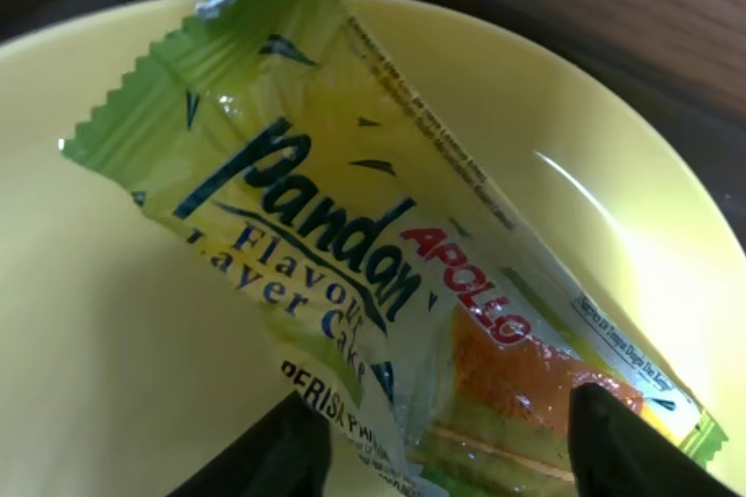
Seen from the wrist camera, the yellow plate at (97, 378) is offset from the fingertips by 5.7cm to the left.
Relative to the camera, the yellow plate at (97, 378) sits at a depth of 8.8cm.
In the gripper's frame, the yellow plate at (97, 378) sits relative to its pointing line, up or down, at 1.1cm up.
